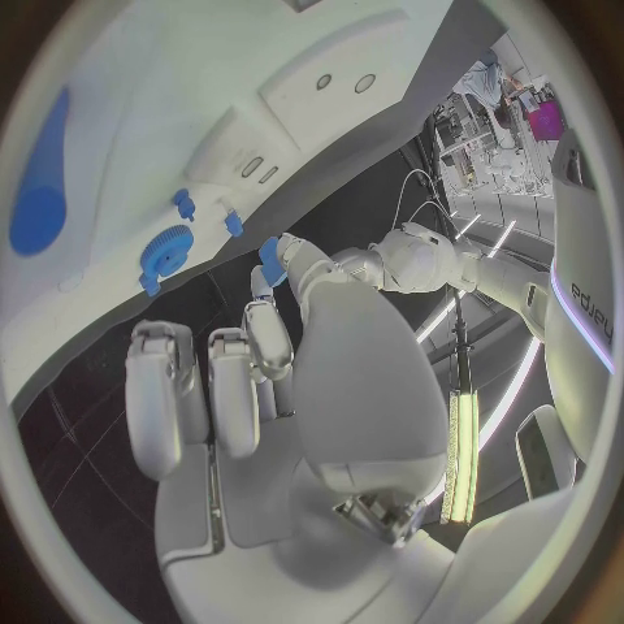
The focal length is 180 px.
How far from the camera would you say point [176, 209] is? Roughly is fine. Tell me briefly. Roughly 12 cm.
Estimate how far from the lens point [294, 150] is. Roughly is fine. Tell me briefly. Maybe 16 cm.
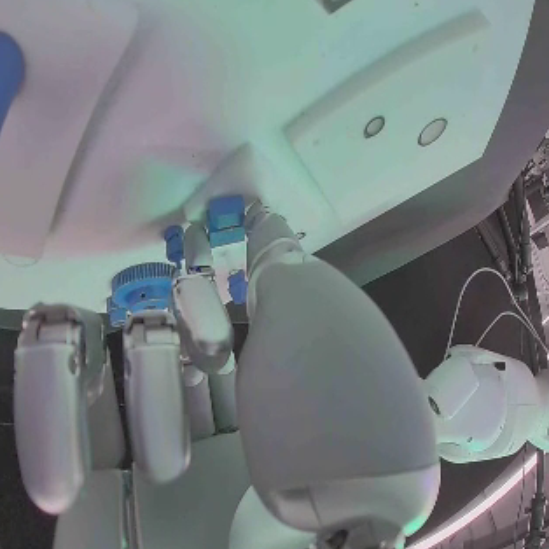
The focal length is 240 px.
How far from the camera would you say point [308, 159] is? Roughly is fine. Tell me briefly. Roughly 12 cm.
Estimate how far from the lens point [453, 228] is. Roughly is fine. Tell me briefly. Maybe 41 cm.
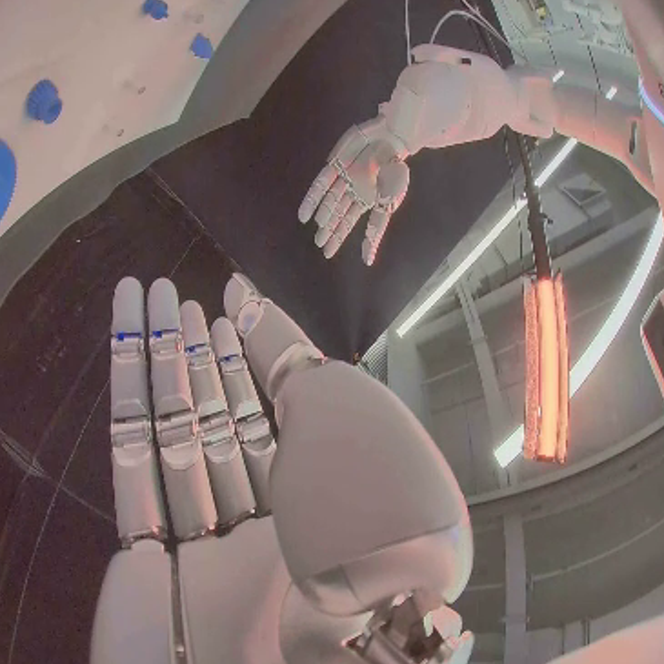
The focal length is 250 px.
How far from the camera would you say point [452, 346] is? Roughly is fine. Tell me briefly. Roughly 273 cm.
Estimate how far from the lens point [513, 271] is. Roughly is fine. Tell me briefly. Maybe 265 cm.
